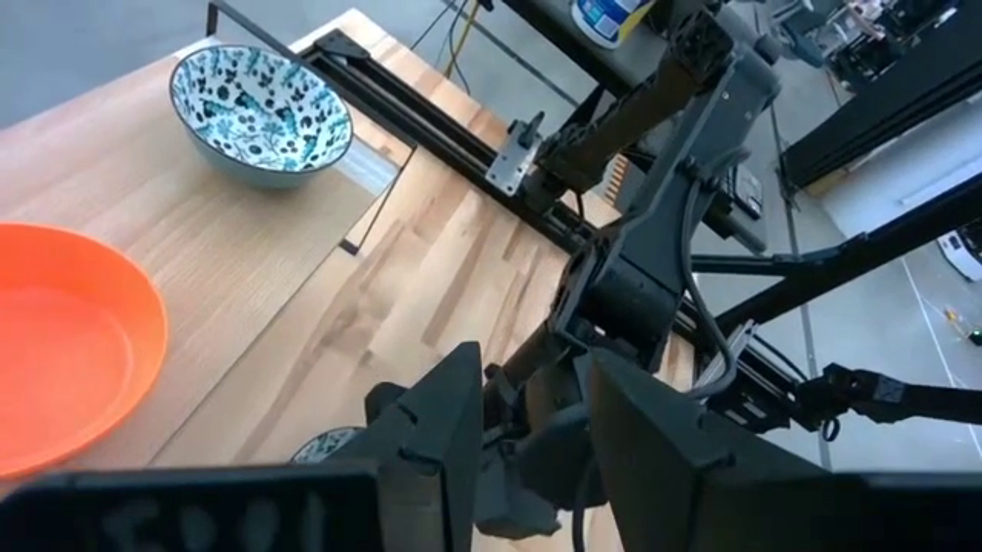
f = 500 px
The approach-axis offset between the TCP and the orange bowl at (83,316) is 5.5 inches.
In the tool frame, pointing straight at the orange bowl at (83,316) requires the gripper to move down.
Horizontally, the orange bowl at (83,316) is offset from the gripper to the left.
